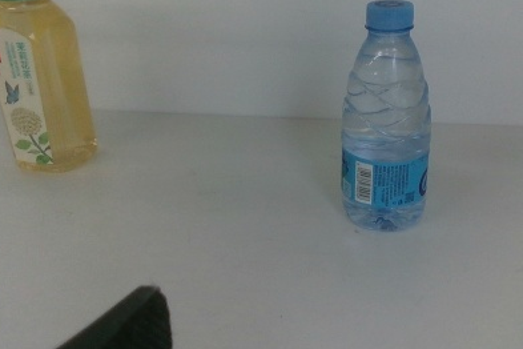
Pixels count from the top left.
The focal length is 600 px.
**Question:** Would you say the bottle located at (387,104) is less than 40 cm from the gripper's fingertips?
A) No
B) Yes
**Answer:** B

